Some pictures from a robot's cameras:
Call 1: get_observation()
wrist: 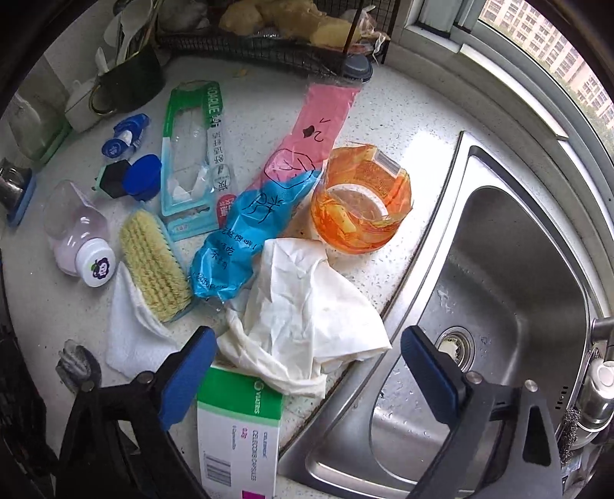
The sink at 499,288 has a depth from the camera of 333 millimetres.
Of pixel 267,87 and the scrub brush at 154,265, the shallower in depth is the scrub brush at 154,265.
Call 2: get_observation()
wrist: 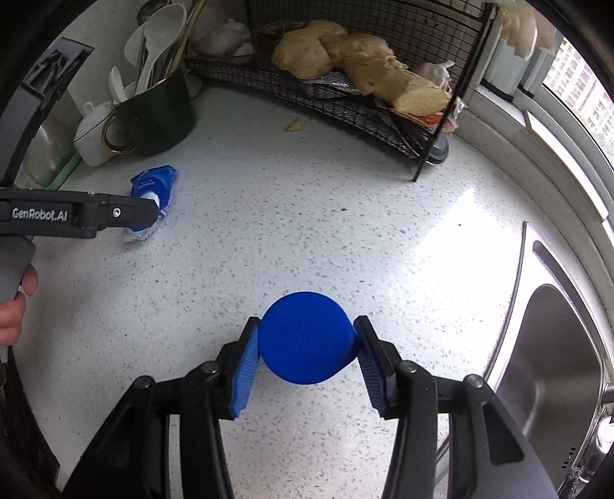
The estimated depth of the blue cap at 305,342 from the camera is 99 millimetres.
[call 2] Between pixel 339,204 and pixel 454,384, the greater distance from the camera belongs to pixel 339,204.
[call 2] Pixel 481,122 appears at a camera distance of 198 millimetres.
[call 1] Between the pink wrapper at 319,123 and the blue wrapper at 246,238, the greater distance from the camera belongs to the pink wrapper.
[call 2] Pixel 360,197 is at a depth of 188 millimetres.
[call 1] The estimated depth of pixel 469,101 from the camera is 213 millimetres.
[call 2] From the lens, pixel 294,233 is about 175 millimetres away.
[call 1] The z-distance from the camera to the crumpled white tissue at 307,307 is 117 millimetres.
